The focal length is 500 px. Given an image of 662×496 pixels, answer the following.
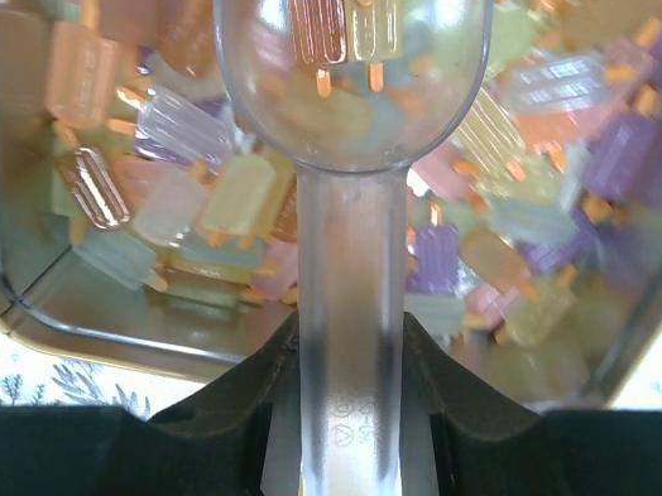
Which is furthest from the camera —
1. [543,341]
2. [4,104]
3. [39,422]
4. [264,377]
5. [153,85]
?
[543,341]

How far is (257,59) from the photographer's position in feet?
0.311

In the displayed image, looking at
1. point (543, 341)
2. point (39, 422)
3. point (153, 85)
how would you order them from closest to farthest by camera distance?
point (39, 422)
point (153, 85)
point (543, 341)

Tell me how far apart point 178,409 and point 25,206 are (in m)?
0.095

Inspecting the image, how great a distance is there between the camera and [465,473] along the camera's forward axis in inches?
1.98

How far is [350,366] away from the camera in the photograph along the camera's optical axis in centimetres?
11.2

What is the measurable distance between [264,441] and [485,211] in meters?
0.114

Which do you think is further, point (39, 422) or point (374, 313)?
point (374, 313)

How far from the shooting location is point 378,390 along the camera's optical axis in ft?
0.374

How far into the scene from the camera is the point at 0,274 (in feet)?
0.442

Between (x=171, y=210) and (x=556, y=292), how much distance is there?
13.6 cm

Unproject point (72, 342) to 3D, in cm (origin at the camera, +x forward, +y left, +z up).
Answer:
(15.1, 7.7, -2.8)

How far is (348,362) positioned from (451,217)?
7.1 cm

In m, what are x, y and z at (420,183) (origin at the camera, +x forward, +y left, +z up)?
(0.156, -0.028, 0.020)

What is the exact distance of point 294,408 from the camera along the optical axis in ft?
0.344

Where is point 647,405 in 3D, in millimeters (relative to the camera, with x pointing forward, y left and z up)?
(222, -149, -74)

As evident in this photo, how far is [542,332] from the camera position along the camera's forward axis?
184mm

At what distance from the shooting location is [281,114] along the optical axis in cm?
9.7

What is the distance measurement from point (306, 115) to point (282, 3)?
0.79 inches

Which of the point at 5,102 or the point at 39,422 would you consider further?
the point at 5,102

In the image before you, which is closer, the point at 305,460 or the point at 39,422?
the point at 39,422

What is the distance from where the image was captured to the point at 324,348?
0.111 meters

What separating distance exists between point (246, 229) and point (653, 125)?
0.432 feet
